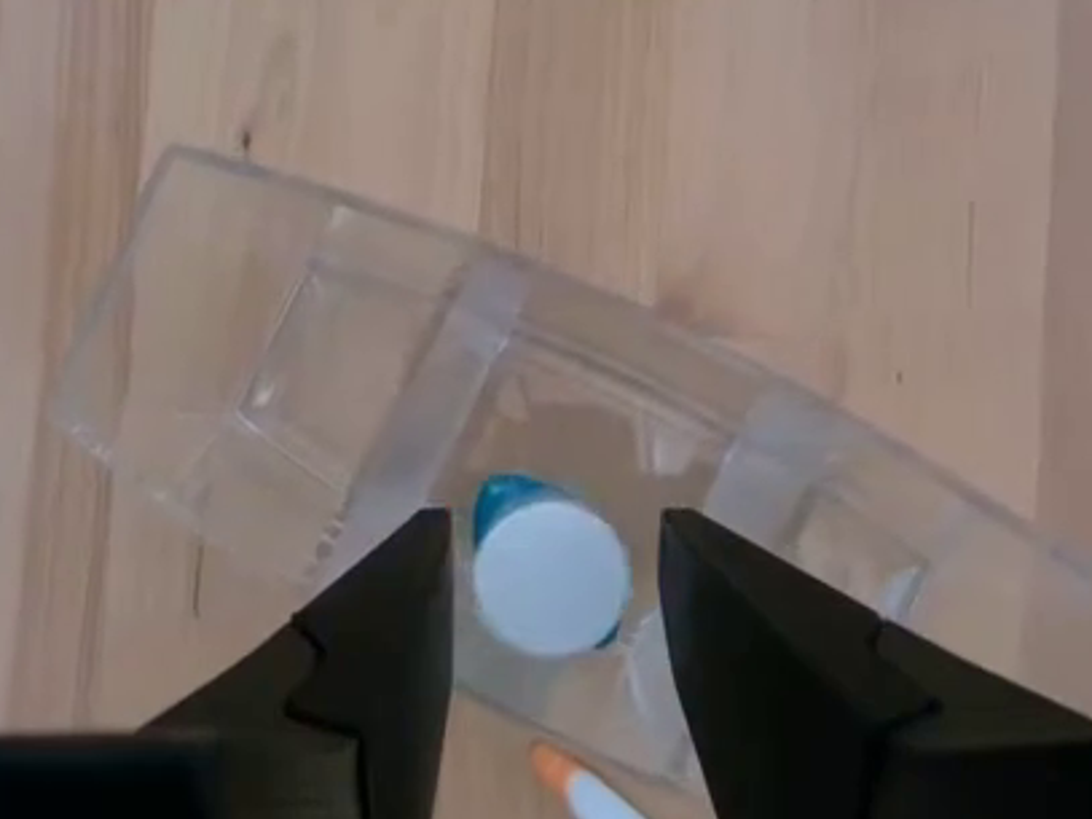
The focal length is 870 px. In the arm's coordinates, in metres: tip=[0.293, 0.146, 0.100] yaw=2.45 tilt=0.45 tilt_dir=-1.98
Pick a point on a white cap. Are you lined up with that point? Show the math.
White cap: pixel (551, 575)
Going straight down, the gripper lands at: (568, 547)
Gap right in the picture: about -0.001 m
Gap up in the picture: about -0.002 m
Picture right, in the arm's axes = (cos(yaw), sin(yaw)) = (cos(2.45), sin(2.45)) = (-0.770, 0.638)
Picture up, in the arm's axes = (-sin(yaw), cos(yaw)) = (-0.638, -0.770)
Move = gap right * picture right + gap up * picture up = -0.001 * (-0.770, 0.638) + (-0.002) * (-0.638, -0.770) = (0.002, 0.001) m
New position = tip + move = (0.293, 0.146) + (0.002, 0.001) = (0.295, 0.147) m
Distance to move = sqrt(0.002^2 + 0.001^2) = 0.002 m
Lined up (within 0.02 m)? 0.002 < 0.02, so yes
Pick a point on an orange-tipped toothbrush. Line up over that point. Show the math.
Orange-tipped toothbrush: pixel (602, 817)
Going straight down, the gripper lands at: (568, 547)
Gap right in the picture: about 0.006 m
Gap up in the picture: about -0.077 m
Picture right, in the arm's axes = (cos(yaw), sin(yaw)) = (cos(2.45), sin(2.45)) = (-0.770, 0.638)
Picture up, in the arm's axes = (-sin(yaw), cos(yaw)) = (-0.638, -0.770)
Move = gap right * picture right + gap up * picture up = 0.006 * (-0.770, 0.638) + (-0.077) * (-0.638, -0.770) = (0.045, 0.063) m
New position = tip + move = (0.293, 0.146) + (0.045, 0.063) = (0.338, 0.209) m
Distance to move = sqrt(0.045^2 + 0.063^2) = 0.077 m
Lined up before moving (within 0.02 m)? 0.077 >= 0.02, so no
